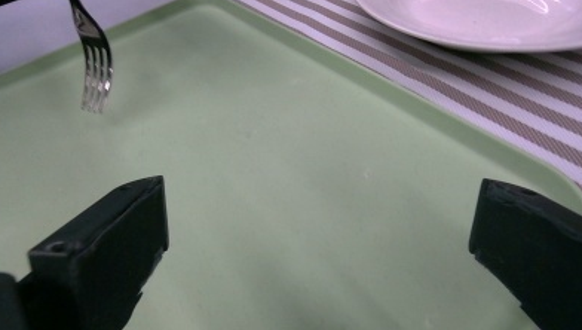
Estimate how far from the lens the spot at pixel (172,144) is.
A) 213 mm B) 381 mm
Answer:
A
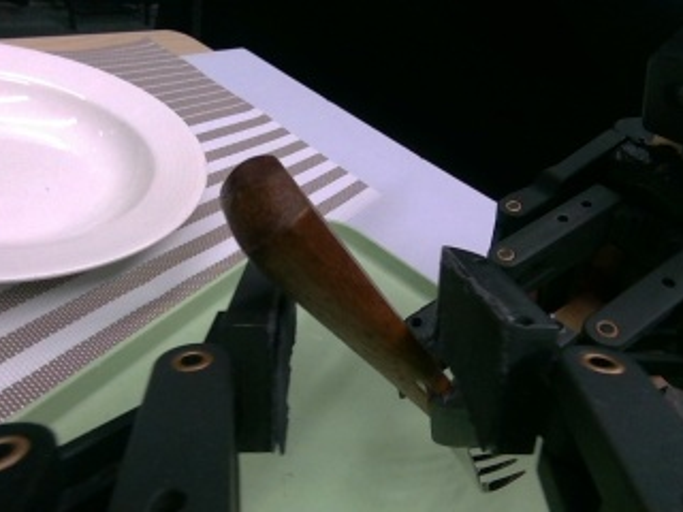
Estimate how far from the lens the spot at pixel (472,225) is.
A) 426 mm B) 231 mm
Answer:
A
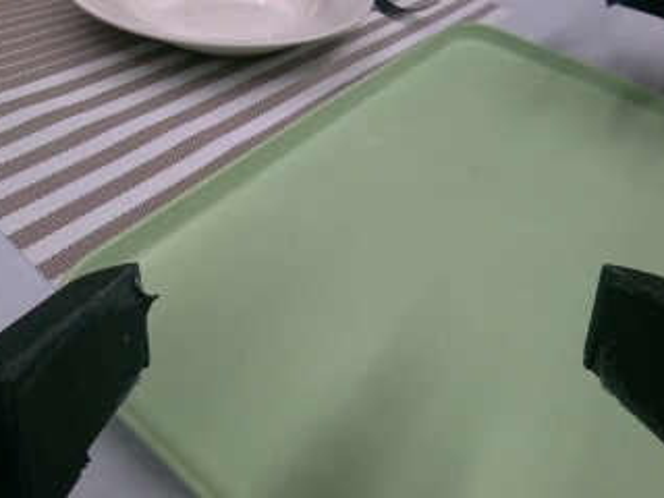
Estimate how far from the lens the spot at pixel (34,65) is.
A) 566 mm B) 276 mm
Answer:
B
